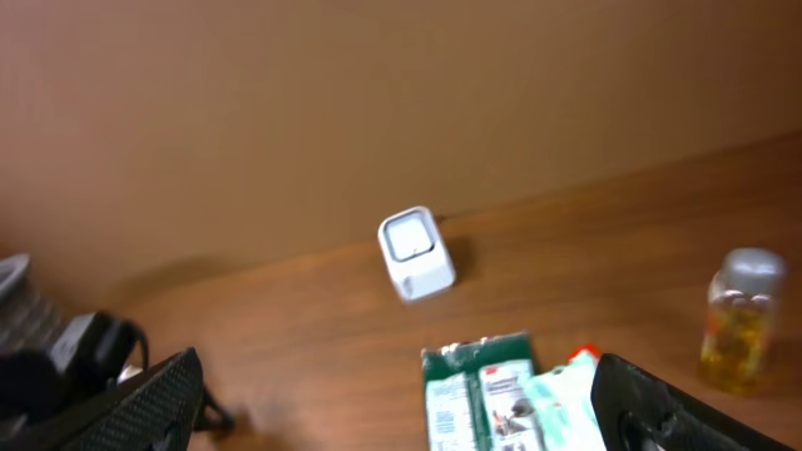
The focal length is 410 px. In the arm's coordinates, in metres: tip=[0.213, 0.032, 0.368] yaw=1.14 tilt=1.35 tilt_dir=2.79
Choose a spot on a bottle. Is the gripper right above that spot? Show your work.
Bottle: at (744, 286)
Where the gripper would land: below the picture
Error right in the picture ≈ 0.211 m
Error up in the picture ≈ 0.174 m
Picture right, in the arm's axes = (cos(yaw), sin(yaw)) = (cos(1.14), sin(1.14)) = (0.418, 0.909)
Picture up, in the arm's axes = (-sin(yaw), cos(yaw)) = (-0.909, 0.418)
Move = error right × picture right + error up × picture up = 0.211 × (0.418, 0.909) + 0.174 × (-0.909, 0.418) = (-0.070, 0.265) m
Target = tip + move = (0.213, 0.032) + (-0.070, 0.265) = (0.143, 0.297) m
Length of the move = √((-0.070)² + 0.265²) = 0.274 m
Lined up (within 0.02 m)? 0.274 ≥ 0.02, so no
